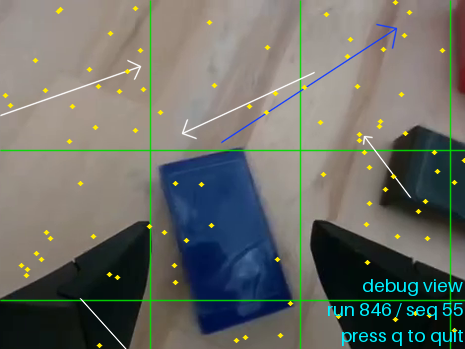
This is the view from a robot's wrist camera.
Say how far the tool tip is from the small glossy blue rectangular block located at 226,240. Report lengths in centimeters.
0.3 centimetres.
